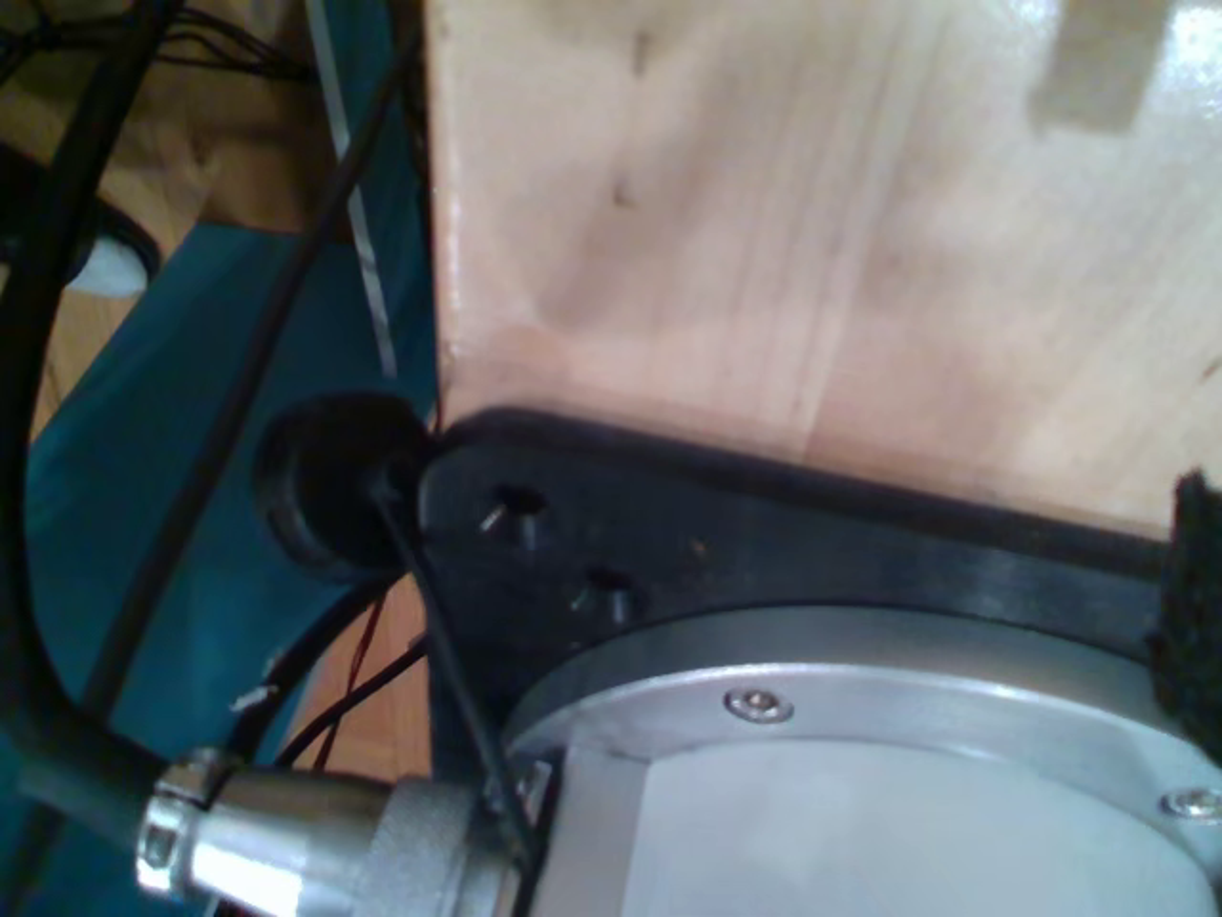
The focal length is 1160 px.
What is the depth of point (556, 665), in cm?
15.3
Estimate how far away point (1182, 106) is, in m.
0.087
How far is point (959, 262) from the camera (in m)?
0.101
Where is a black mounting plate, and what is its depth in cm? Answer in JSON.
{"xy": [575, 533], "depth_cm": 13.2}
